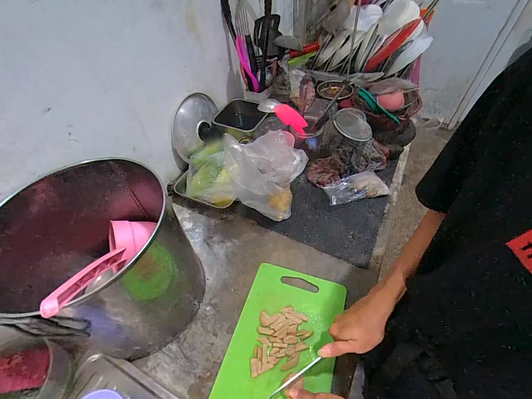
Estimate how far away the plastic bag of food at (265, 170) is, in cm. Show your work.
Opposite edges: (274, 130), (275, 221)
Real span ≈ 21.9 cm
Span in the image = sqrt((275 - 274)^2 + (221 - 130)^2) = 91 px
Focal length ≈ 260 px
Depth = focal length * real span / span in the image = 260 * 21.9 / 91 = 62.6 cm
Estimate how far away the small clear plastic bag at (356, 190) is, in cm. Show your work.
Opposite edges: (325, 193), (384, 181)
Real span ≈ 16.5 cm
Span in the image = sqrt((384 - 325)^2 + (193 - 181)^2) = 60 px
Depth = focal length * real span / span in the image = 260 * 16.5 / 60 = 71.5 cm
